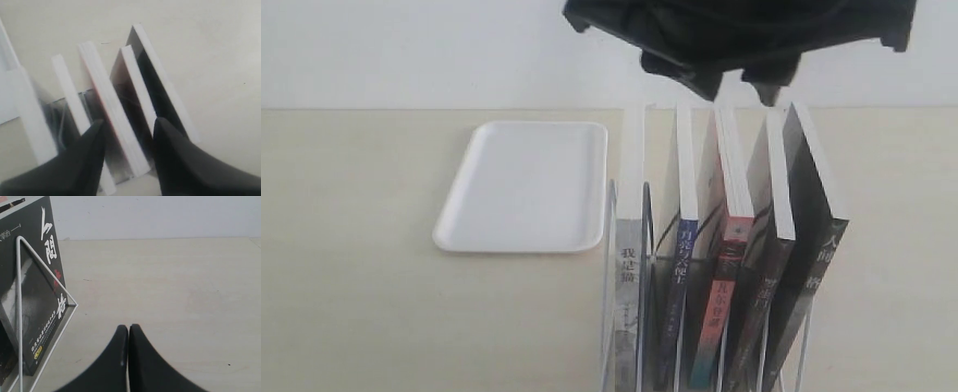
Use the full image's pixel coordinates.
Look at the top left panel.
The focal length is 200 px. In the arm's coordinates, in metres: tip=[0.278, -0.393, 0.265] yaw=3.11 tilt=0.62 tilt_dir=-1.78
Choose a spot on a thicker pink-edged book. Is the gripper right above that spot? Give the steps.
Thicker pink-edged book: at (114, 114)
Spot straight below the gripper: (121, 141)
Gap right in the image ~ -0.007 m
Gap up in the image ~ 0.024 m
Image right, in the arm's axes = (cos(yaw), sin(yaw)) = (cos(3.11), sin(3.11)) = (-1.000, 0.032)
Image up, in the arm's axes = (-sin(yaw), cos(yaw)) = (-0.032, -1.000)
Move = gap right * image right + gap up * image up = -0.007 * (-1.000, 0.032) + 0.024 * (-0.032, -1.000) = (0.006, -0.024) m
Target = tip + move = (0.278, -0.393) + (0.006, -0.024) = (0.284, -0.417) m
Distance to move = sqrt(0.006**2 + (-0.024)**2) = 0.025 m
Lined up (within 0.02 m)? 0.025 >= 0.02, so no
